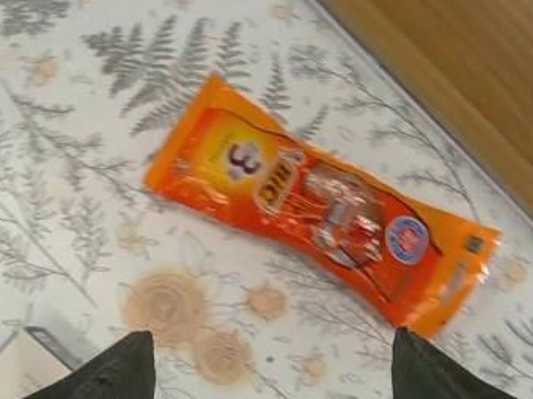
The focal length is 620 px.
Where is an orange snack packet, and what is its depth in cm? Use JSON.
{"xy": [412, 258], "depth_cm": 33.3}
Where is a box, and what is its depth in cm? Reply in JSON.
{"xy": [32, 360], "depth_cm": 29.5}
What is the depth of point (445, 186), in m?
0.364
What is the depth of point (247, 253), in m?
0.348
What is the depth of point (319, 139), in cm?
36.0
